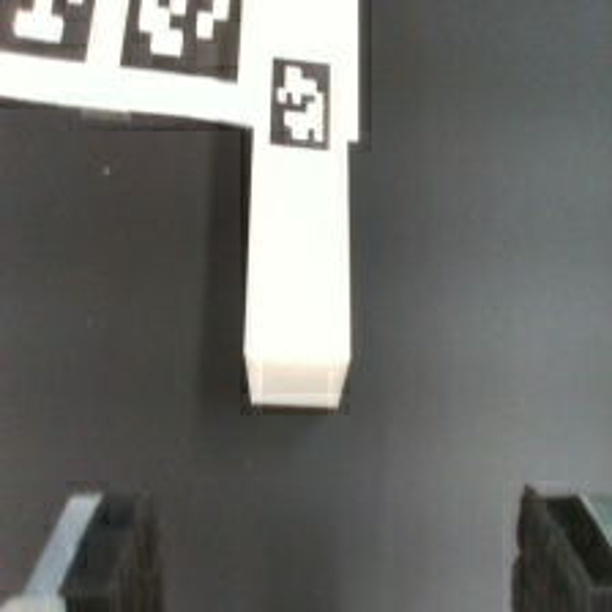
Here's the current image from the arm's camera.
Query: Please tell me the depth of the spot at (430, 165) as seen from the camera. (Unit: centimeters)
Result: around 17.7 cm
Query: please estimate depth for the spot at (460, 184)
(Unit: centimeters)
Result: around 17.5 cm
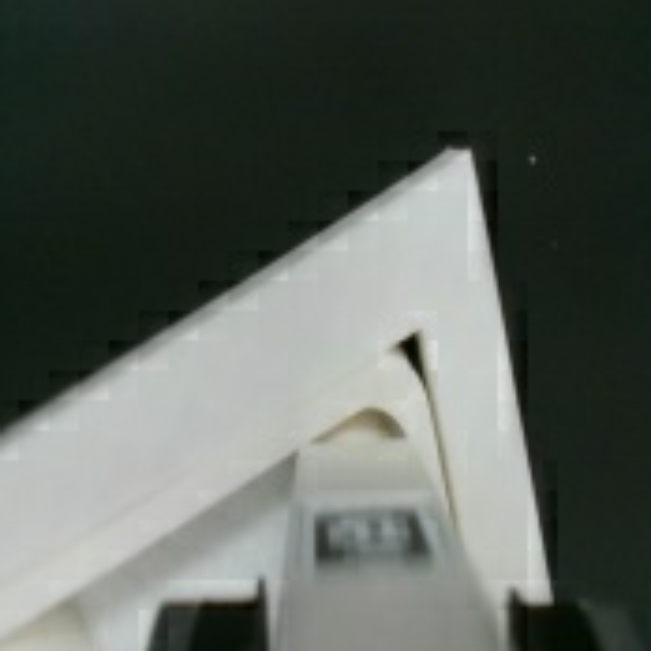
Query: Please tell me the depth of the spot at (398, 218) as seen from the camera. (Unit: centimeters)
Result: around 15.2 cm
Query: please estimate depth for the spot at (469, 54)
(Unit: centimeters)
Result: around 17.4 cm
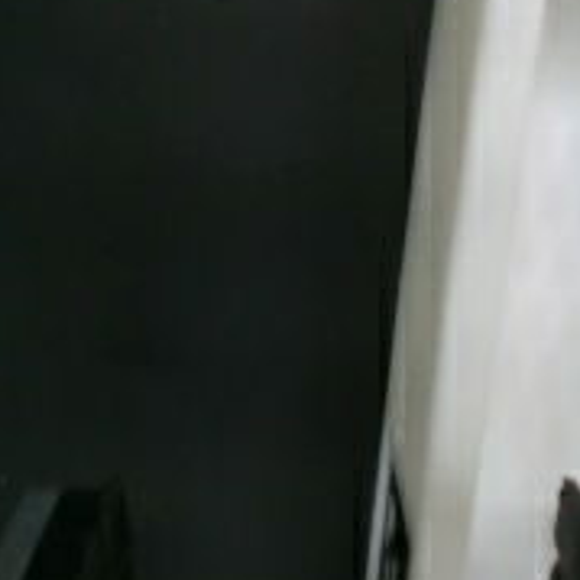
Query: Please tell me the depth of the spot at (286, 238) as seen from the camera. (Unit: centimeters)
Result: around 9.3 cm
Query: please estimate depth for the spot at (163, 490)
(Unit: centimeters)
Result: around 10.0 cm
